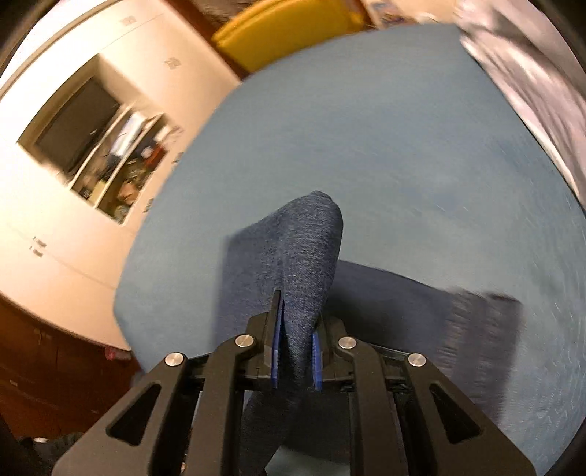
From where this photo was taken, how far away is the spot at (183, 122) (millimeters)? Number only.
1690
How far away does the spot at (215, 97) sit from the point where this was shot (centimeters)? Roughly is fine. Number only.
190
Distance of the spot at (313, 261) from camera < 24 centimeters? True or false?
True.
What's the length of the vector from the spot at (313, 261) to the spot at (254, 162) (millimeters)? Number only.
509
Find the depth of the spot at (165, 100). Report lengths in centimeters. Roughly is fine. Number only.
150
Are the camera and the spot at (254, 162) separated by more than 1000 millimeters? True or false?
False.
